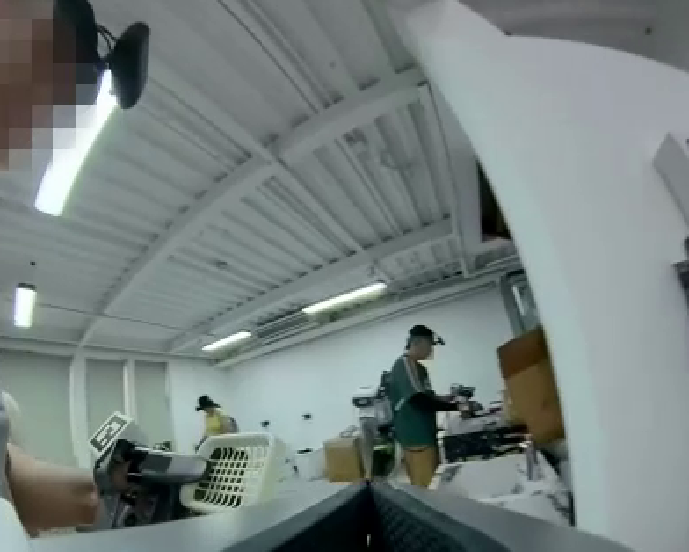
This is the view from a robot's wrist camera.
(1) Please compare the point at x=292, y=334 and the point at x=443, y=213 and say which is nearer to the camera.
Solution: The point at x=443, y=213.
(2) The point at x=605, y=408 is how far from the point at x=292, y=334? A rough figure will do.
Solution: About 4.5 m.
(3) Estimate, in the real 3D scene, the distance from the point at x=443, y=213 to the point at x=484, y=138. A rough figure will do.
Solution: About 2.2 m.
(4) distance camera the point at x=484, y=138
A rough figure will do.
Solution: About 0.7 m.
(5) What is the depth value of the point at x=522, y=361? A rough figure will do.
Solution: About 1.2 m.
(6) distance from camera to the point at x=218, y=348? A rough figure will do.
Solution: About 4.6 m.
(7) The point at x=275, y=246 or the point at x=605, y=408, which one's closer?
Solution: The point at x=605, y=408.
